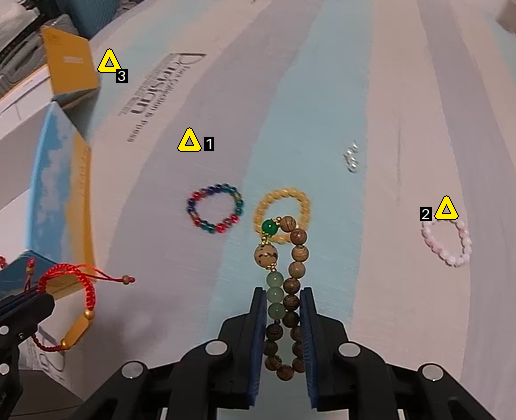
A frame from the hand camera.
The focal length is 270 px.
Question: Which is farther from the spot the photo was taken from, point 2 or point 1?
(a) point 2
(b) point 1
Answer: b

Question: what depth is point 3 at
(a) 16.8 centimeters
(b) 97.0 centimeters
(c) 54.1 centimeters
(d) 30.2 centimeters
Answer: c

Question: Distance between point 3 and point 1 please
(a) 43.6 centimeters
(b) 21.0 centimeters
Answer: a

